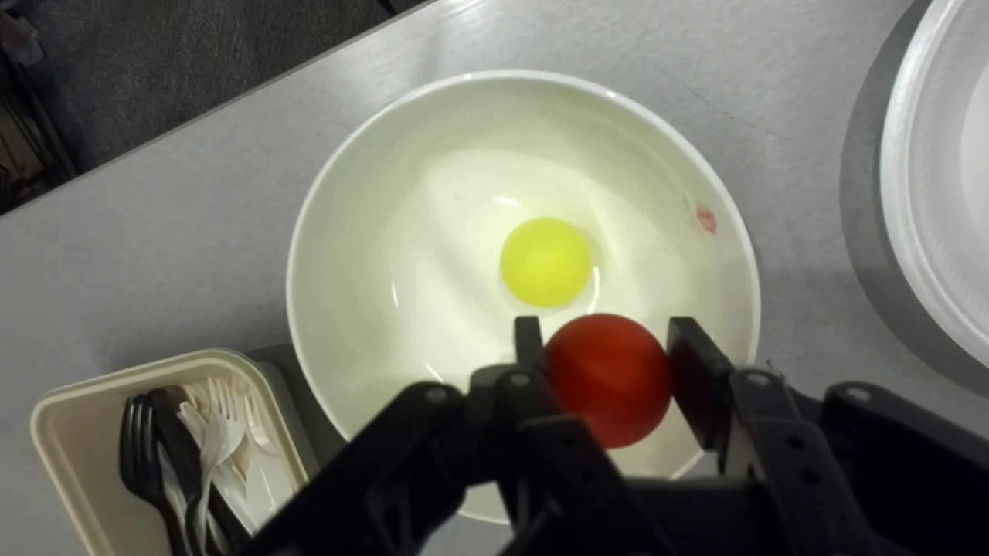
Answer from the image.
The real-world width of the yellow ball at (x=545, y=263) is close to 1.6 inches.
The distance between the lens and the yellow ball at (x=545, y=263) is 9.5 inches.
Of the bowl at (x=371, y=225) and the red ball at (x=607, y=382), the camera is farther from the bowl.
